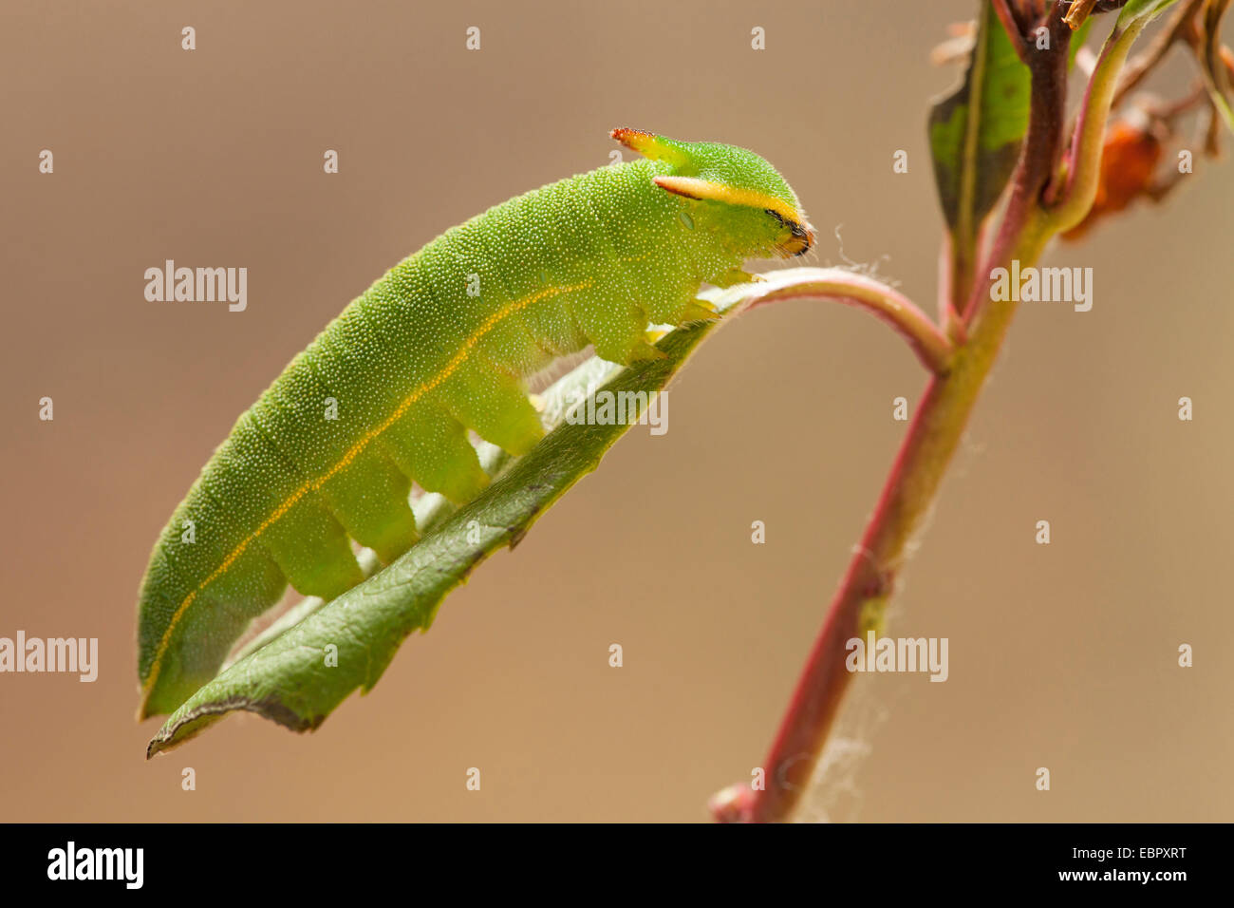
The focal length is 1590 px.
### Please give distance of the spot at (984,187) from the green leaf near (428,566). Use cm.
Approx. 4.8 cm

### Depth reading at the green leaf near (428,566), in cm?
Approx. 8.6 cm

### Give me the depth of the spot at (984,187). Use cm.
Approx. 10.8 cm

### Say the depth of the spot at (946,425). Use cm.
Approx. 9.9 cm

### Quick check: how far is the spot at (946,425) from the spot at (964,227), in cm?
Approx. 1.6 cm

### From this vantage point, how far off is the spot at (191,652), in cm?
Approx. 10.6 cm

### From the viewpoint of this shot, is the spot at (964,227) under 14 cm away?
Yes

